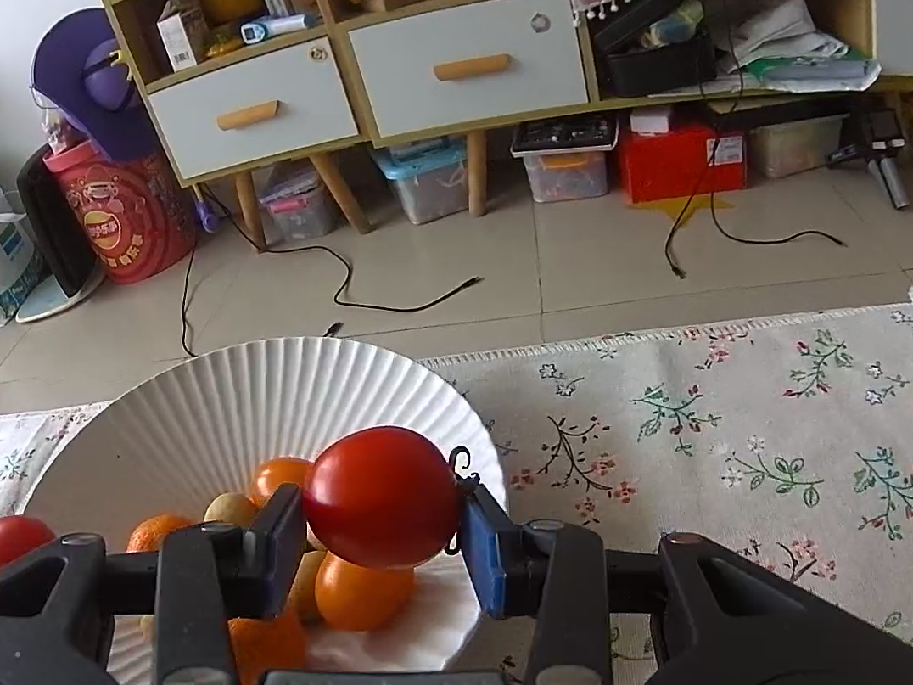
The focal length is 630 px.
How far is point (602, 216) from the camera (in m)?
1.01
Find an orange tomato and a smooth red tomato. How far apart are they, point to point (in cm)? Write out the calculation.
Orange tomato: at (355, 597), depth: about 19.2 cm
Smooth red tomato: at (378, 496), depth: about 12.7 cm
Offset in the image plane: about 5.0 cm
Depth offset = 19.2 - 12.7 = 6.5 cm
Distance = sqrt(offset in the image plane^2 + depth offset^2) = sqrt(5.0^2 + 6.5^2) = 8.2 cm
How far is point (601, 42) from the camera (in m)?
0.85
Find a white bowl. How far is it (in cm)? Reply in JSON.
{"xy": [185, 440], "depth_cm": 29.3}
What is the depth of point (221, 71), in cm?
97.6
